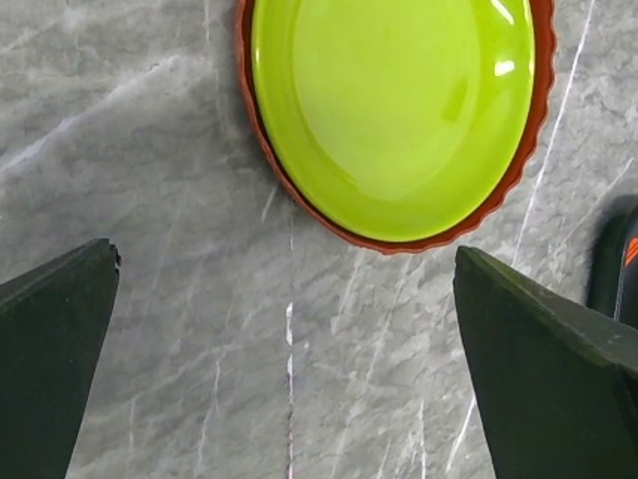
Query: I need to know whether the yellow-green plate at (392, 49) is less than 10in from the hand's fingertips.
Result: Yes
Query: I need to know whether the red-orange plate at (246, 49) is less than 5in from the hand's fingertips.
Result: Yes
